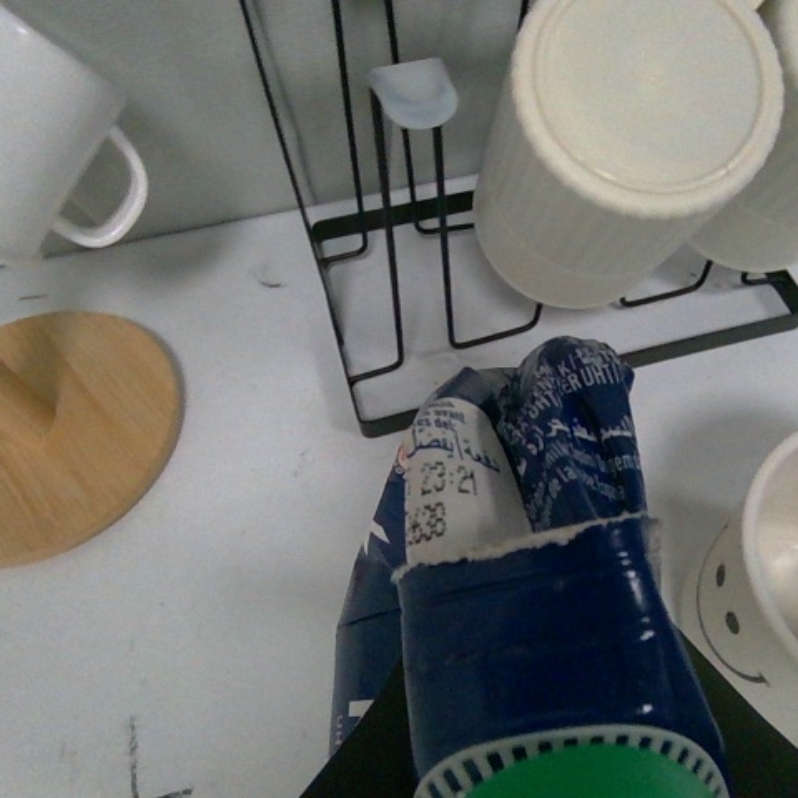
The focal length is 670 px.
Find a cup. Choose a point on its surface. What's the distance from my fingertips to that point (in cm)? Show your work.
Where the fingertips would meet: at (522, 549), depth ≈ 10.2 cm
Cup: at (22, 115), depth ≈ 19.0 cm
Ahead = object depth - fingertip depth = 19.0 - 10.2 = 8.8 cm
Right of the fingertips ≈ -13.7 cm
Down from the fingertips ≈ -10.7 cm
Distance = sqrt(ahead^2 + right^2 + down^2) = sqrt(8.8^2 + (-13.7)^2 + (-10.7)^2) = 19.5 cm
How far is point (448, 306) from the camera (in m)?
0.316
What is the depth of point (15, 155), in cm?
19.5
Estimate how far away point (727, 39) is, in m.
0.175
